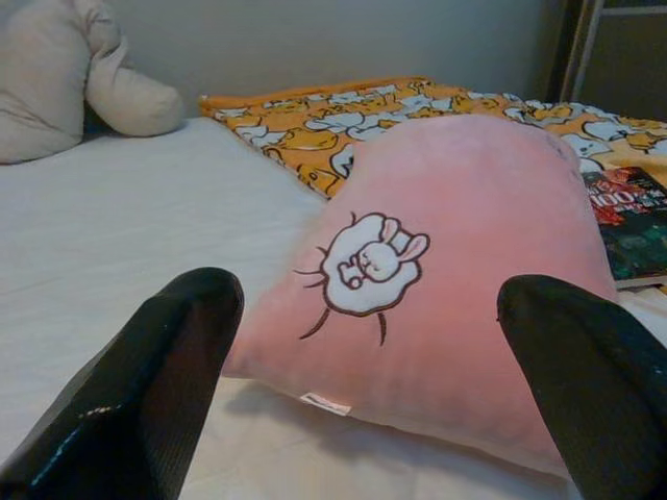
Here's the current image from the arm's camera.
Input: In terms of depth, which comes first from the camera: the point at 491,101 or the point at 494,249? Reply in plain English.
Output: The point at 494,249 is closest.
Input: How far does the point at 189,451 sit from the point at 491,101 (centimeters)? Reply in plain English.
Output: ~119.5 cm
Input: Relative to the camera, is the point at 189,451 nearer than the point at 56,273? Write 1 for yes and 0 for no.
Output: 1
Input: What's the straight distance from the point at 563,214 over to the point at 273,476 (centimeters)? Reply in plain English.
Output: approx 25.7 cm
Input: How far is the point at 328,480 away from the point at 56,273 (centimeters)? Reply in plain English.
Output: I get 40.5 cm.
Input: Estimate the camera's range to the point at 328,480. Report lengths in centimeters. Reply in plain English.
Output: It's roughly 26.9 cm from the lens.
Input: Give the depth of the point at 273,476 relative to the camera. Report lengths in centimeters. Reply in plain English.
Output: It's 27.1 cm away.
